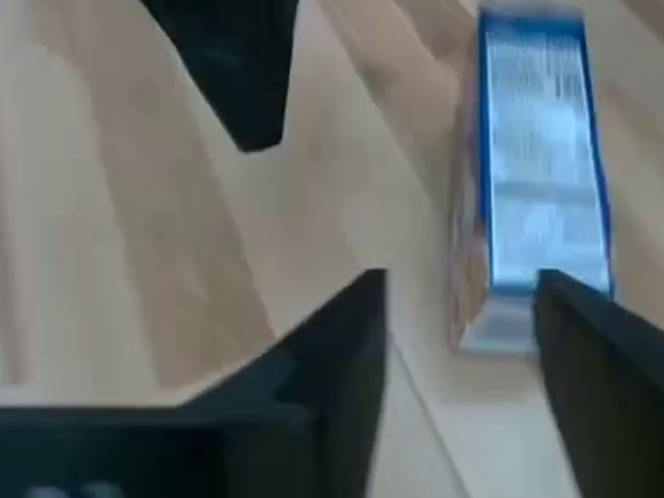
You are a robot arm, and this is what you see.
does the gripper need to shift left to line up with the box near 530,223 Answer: no
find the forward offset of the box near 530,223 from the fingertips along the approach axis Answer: ~67mm
